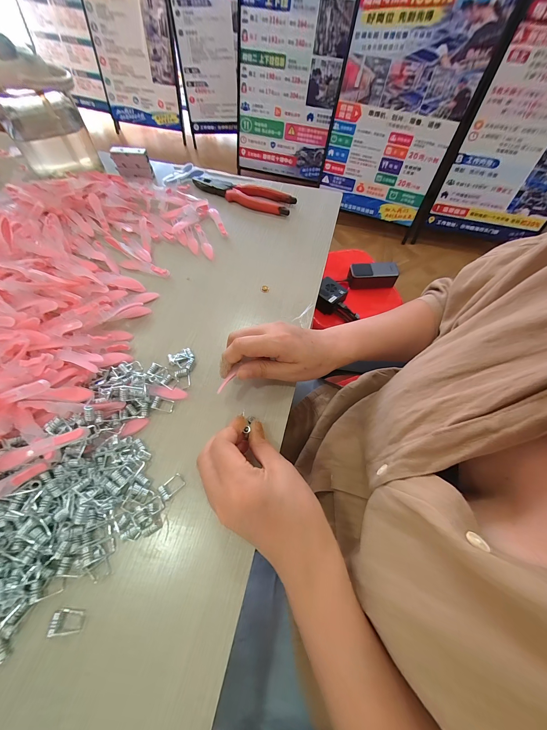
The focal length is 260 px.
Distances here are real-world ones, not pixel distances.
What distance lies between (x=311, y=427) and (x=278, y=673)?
0.919 ft

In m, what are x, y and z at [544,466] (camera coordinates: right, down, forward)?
(0.160, 0.060, 0.151)

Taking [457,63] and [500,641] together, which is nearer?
[500,641]

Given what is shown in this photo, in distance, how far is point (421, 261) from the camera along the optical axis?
4.519ft

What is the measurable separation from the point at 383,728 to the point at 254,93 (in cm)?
211.7

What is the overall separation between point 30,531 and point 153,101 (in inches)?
106.40

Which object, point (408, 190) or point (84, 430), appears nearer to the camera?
point (84, 430)

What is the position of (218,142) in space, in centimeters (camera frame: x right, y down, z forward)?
(-40.9, -165.3, 190.0)

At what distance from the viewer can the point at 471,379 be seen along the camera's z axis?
18.8 cm

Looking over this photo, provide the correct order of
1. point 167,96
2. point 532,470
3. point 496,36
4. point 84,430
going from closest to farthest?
point 532,470 < point 84,430 < point 496,36 < point 167,96

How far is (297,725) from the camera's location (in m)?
0.280

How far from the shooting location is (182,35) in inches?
63.22

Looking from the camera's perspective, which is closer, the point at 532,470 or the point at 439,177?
the point at 532,470

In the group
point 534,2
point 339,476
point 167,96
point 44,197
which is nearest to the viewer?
point 339,476

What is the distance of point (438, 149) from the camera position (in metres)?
1.231

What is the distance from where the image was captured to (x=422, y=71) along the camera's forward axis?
1.127 meters

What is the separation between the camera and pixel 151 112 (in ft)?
6.238

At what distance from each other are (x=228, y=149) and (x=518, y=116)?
1.702 m

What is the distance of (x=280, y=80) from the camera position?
134.2cm

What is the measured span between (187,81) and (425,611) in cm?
272.3

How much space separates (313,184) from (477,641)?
189.1cm

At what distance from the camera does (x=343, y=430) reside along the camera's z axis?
1.160ft

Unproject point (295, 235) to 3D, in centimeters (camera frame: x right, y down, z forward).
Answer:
(3.4, -20.5, 40.5)
